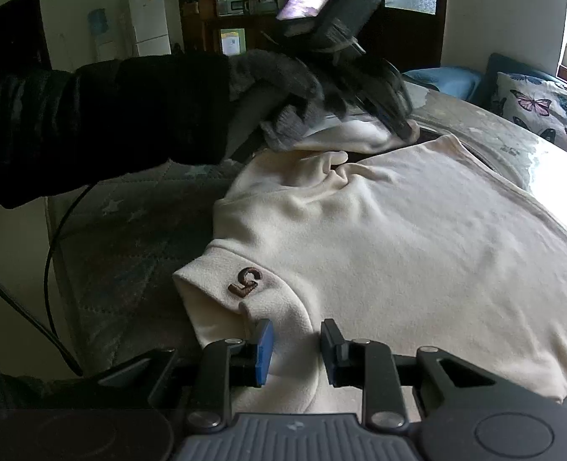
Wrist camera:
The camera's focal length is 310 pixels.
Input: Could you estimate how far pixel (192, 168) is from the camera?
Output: 33.3 centimetres
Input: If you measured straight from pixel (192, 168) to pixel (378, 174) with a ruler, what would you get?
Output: 20.0 centimetres
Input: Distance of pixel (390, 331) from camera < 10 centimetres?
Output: no
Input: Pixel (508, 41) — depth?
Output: 124.6 centimetres
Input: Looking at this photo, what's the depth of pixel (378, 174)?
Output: 30.0 centimetres
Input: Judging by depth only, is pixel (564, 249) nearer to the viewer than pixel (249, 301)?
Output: no
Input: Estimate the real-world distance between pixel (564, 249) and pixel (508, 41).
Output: 190.0 centimetres
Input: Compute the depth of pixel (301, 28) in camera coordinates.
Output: 20.7 centimetres
